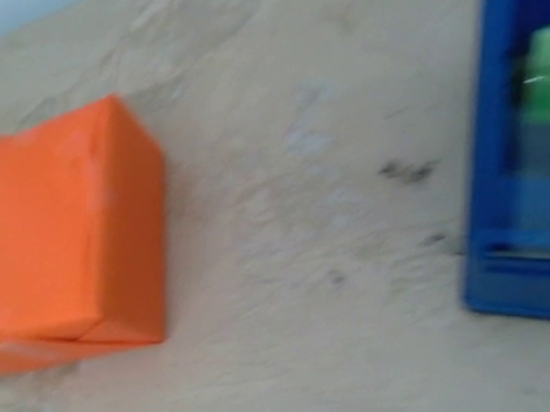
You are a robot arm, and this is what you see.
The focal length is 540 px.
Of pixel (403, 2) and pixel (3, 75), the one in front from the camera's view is pixel (403, 2).
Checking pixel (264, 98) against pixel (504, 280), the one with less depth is pixel (504, 280).
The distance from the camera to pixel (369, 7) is 38.6cm.
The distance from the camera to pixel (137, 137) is 36.1cm.
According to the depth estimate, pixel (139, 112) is 43.1cm from the camera.
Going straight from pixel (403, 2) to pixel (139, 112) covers 21.0cm.
